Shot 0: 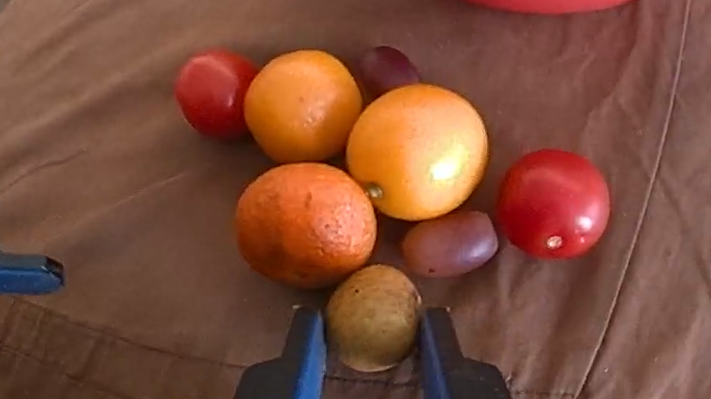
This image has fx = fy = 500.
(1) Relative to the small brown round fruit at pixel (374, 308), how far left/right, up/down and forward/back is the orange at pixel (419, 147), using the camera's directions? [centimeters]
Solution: Right: 1.1 cm, up: 3.9 cm, forward: 0.9 cm
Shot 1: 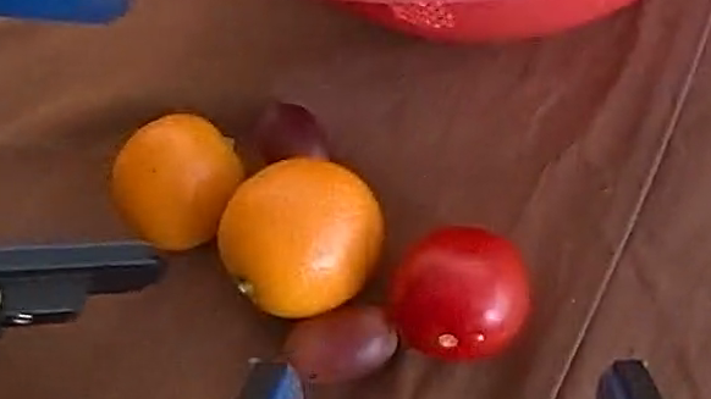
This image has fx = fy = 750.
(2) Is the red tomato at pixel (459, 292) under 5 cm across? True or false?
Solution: True
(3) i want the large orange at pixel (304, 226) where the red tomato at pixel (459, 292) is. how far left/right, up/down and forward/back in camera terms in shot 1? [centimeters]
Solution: Right: 3.4 cm, down: 1.4 cm, back: 0.7 cm
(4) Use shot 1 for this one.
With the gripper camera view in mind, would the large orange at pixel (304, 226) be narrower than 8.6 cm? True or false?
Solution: True
